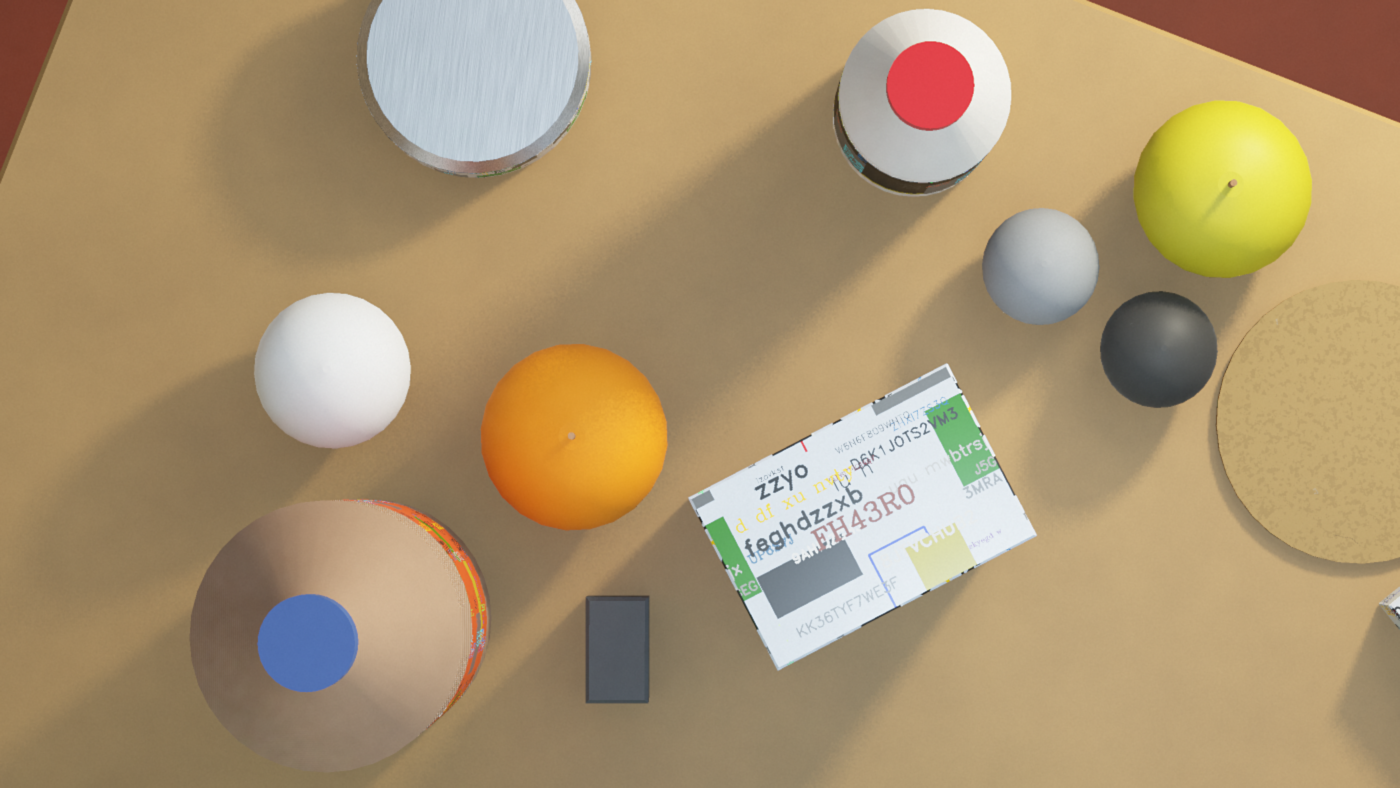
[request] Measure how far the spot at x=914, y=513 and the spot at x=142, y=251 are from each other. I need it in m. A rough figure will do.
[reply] 0.3
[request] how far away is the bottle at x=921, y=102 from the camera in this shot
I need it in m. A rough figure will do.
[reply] 1.7
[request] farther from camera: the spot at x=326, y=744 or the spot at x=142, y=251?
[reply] spot at x=142, y=251
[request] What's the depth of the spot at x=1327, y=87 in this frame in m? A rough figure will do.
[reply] 2.8
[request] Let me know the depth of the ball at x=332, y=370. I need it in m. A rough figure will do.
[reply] 1.8
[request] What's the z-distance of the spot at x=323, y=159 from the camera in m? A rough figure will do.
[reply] 1.9
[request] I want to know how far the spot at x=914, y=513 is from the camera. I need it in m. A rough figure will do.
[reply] 1.7
